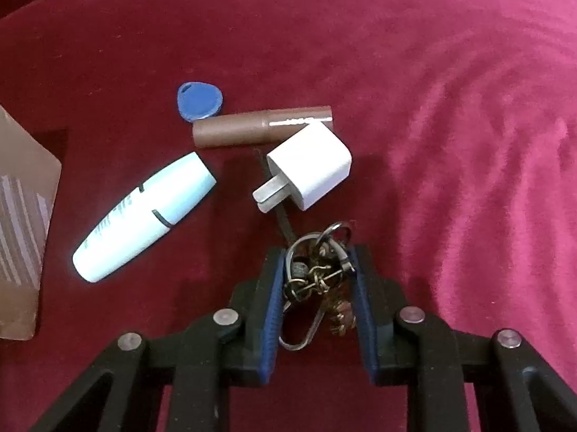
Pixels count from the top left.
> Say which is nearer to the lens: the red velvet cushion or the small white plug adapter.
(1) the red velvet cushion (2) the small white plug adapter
2
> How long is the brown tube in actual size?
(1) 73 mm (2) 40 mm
1
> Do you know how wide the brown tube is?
18 mm
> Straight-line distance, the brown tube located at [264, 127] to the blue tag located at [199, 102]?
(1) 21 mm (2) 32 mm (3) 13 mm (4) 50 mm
4
